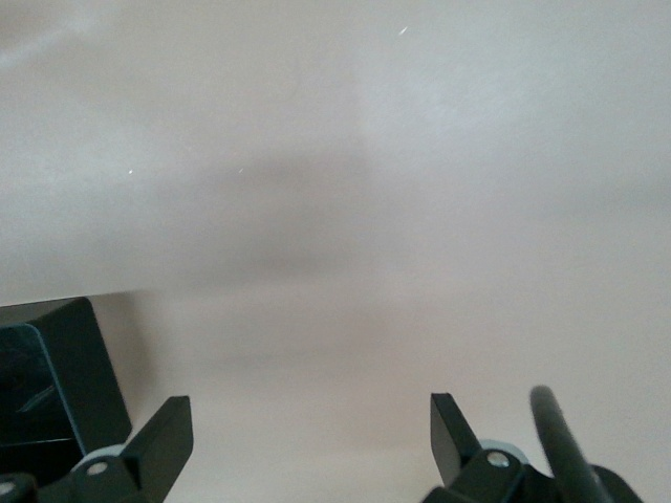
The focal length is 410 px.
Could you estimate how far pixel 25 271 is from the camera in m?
0.535

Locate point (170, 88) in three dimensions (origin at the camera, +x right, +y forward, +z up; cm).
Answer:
(-19.3, 46.3, 18.9)

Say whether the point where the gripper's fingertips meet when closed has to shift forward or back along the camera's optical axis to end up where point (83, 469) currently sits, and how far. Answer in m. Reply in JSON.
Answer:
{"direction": "back", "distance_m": 0.063}

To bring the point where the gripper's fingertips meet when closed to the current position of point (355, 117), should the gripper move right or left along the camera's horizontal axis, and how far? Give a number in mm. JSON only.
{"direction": "right", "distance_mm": 31}

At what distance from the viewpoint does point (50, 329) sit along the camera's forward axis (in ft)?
1.475

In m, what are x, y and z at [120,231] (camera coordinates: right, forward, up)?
(-0.277, 0.513, 0.028)

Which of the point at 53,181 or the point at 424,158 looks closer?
the point at 424,158

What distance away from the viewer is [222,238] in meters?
0.507

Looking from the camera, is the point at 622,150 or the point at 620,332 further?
the point at 620,332

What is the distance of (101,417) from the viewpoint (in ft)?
1.708

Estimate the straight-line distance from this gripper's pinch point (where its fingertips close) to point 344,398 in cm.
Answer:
41.9

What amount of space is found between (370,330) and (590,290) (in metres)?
0.276

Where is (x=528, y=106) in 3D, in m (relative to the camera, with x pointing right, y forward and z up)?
(0.210, 0.443, 0.162)

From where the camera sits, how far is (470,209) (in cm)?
47.8

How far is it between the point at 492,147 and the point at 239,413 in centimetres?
48.4

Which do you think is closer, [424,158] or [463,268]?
[424,158]

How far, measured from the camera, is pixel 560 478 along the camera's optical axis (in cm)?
9.7

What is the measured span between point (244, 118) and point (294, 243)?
15.7 cm

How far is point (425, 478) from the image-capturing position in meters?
0.585

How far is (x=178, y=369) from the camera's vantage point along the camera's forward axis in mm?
563

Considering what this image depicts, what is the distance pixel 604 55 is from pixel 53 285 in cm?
71.7

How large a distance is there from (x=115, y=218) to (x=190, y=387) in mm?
251

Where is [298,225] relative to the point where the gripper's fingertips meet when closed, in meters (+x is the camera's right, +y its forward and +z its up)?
(-0.038, 0.333, 0.093)

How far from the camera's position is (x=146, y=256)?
0.520 meters

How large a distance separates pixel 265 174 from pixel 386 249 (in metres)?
0.171
